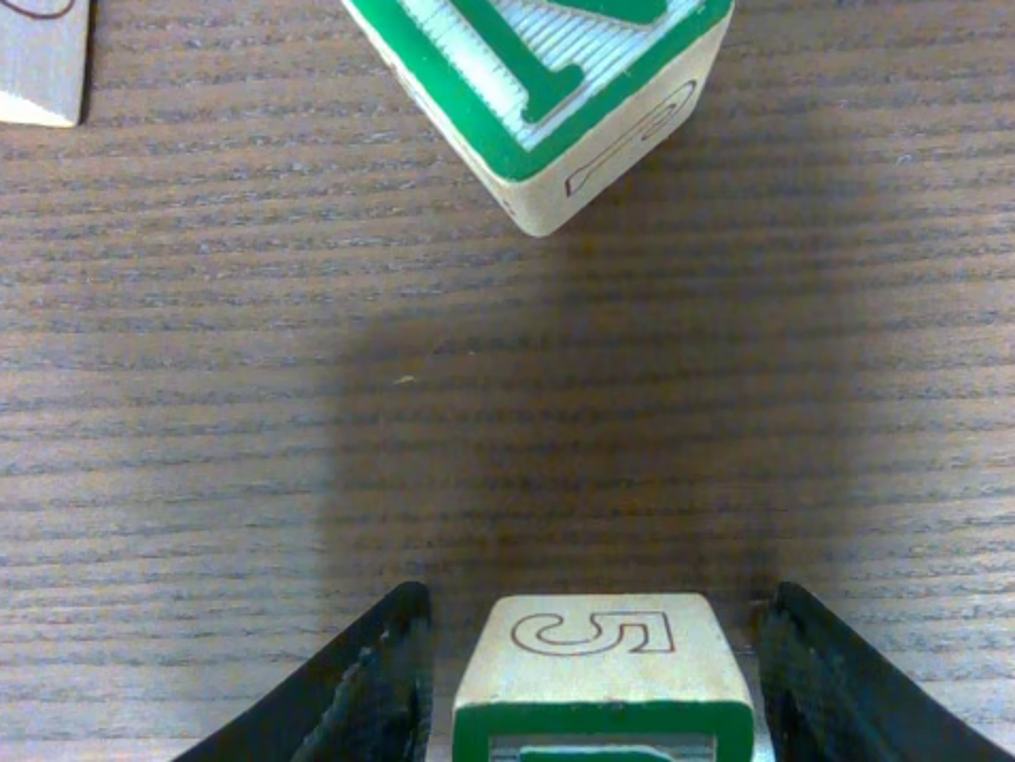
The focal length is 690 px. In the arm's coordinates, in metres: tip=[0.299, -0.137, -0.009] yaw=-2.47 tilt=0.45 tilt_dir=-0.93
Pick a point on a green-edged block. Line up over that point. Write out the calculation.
Green-edged block: at (591, 676)
Going straight down, the gripper lands at: (584, 623)
Offset right in the image: about 0.000 m
Offset up in the image: about 0.004 m
Image right, in the arm's axes = (cos(yaw), sin(yaw)) = (cos(-2.47), sin(-2.47)) = (-0.783, -0.622)
Image up, in the arm's axes = (-sin(yaw), cos(yaw)) = (0.622, -0.783)
Move = offset right * image right + offset up * image up = 0.000 * (-0.783, -0.622) + 0.004 * (0.622, -0.783) = (0.002, -0.003) m
Goal = tip + move = (0.299, -0.137) + (0.002, -0.003) = (0.301, -0.140) m
Length of the move = sqrt(0.002^2 + (-0.003)^2) = 0.004 m
Already lined up (within 0.02 m)? 0.004 < 0.02, so yes
